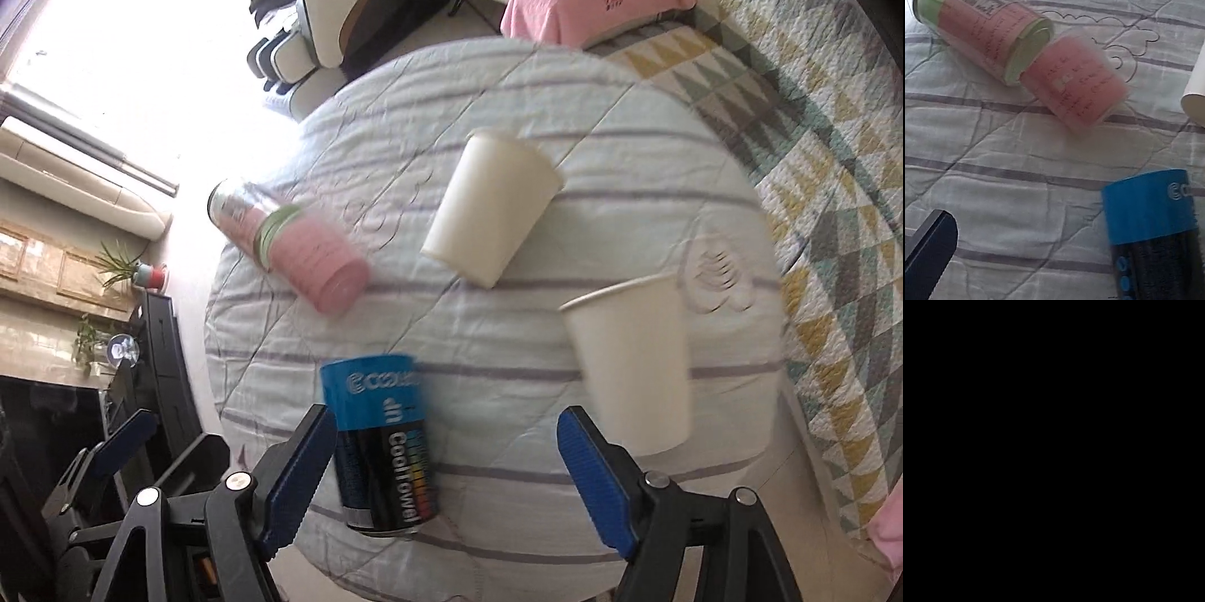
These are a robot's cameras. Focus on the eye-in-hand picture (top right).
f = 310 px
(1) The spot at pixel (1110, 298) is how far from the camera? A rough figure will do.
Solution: 224mm
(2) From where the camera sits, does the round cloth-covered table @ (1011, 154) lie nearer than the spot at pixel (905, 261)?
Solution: no
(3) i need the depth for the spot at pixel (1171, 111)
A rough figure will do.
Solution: 275mm
